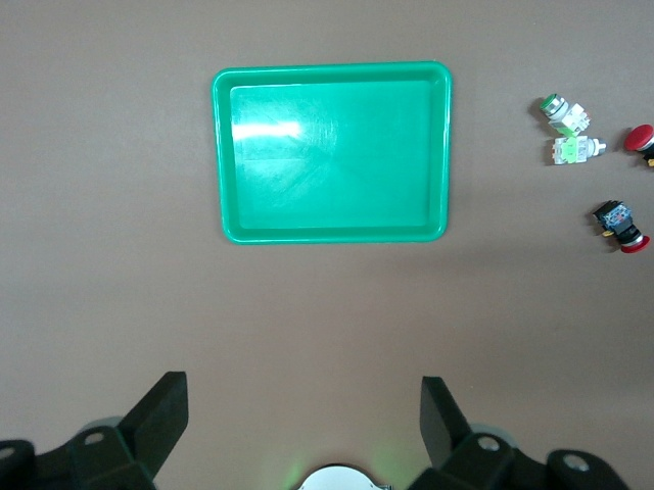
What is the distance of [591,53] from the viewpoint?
0.555m

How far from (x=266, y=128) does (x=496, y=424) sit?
2.079 feet

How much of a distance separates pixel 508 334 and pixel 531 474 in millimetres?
612

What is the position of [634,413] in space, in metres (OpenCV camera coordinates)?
(0.527, 0.286, 0.682)

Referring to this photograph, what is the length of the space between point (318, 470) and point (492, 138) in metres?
0.645

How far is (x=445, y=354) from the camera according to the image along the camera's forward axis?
666mm

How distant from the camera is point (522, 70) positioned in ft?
1.844

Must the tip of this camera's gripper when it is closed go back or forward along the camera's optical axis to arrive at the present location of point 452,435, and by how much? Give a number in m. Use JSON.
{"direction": "back", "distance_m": 0.050}

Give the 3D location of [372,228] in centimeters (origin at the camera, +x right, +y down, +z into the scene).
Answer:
(6.5, -3.3, 61.4)

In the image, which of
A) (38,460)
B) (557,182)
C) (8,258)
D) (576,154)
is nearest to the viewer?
(38,460)

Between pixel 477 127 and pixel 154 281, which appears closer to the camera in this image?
pixel 477 127

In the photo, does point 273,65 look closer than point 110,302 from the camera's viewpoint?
Yes

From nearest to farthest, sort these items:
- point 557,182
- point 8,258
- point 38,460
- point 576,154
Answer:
point 38,460, point 576,154, point 557,182, point 8,258

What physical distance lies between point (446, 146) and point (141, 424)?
0.538 metres

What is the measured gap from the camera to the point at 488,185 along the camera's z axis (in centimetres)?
60.0

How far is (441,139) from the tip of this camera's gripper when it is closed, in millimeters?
486

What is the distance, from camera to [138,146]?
0.600 m

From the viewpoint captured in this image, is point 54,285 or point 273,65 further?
point 54,285

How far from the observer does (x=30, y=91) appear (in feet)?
1.921

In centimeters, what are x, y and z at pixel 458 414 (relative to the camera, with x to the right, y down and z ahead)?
(3.9, 5.1, 12.1)

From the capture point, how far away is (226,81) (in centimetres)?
56.0

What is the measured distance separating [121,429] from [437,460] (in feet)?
0.317

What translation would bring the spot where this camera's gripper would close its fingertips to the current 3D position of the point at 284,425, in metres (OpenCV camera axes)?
(-0.071, 0.253, 0.542)

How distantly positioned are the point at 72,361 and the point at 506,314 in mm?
748

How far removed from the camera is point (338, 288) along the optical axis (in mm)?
644

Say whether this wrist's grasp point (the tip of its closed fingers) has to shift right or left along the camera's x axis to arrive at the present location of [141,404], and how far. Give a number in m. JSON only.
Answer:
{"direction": "left", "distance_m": 0.049}

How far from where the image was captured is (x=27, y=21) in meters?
0.564
